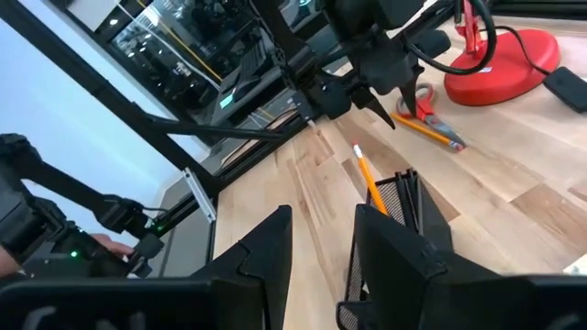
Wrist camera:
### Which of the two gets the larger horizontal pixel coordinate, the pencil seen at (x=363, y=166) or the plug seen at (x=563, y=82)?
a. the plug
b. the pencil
a

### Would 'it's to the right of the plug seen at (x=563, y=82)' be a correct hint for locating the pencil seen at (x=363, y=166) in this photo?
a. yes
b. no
b

